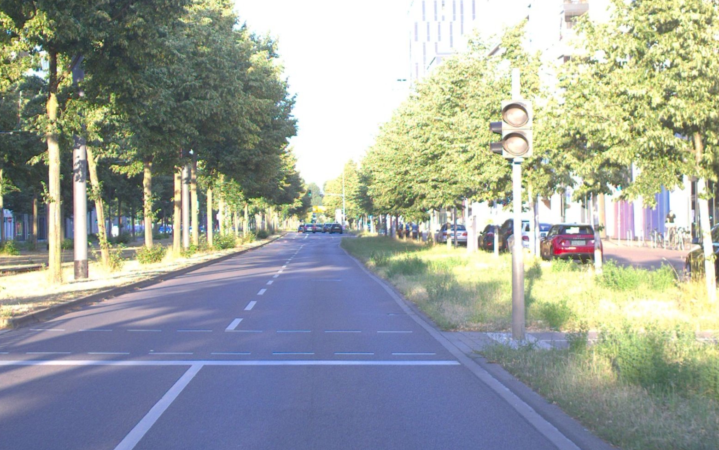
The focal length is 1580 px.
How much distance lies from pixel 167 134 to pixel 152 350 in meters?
33.8

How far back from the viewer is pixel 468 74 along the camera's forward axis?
208 ft

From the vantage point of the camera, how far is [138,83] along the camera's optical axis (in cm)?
3382

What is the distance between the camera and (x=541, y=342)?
805 inches

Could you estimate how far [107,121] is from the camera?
141 feet

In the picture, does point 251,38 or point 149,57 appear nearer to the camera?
point 149,57

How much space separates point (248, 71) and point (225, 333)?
3226cm

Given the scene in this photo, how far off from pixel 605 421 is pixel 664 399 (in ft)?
3.20

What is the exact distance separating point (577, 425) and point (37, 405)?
4.69 meters

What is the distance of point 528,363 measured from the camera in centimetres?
1659

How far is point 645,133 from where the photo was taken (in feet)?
81.8

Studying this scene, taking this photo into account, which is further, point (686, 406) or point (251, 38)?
point (251, 38)

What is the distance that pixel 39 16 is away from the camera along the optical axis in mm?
25543

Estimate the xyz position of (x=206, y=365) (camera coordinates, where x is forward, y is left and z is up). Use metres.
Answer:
(17.02, 1.66, -1.51)

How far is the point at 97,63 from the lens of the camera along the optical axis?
119 feet

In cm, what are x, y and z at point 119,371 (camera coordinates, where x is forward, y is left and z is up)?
(1636, 249, -151)

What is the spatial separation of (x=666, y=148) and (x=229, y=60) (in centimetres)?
3111

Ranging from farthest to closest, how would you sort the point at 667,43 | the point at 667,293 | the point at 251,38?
the point at 251,38 > the point at 667,293 > the point at 667,43

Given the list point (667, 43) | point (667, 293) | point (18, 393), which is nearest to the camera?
point (18, 393)

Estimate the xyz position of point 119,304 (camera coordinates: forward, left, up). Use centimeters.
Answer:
(2973, 454, -148)

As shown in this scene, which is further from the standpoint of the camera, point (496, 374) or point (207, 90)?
point (207, 90)

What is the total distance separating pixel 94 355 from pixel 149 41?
54.4 feet

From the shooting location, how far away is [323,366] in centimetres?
1702
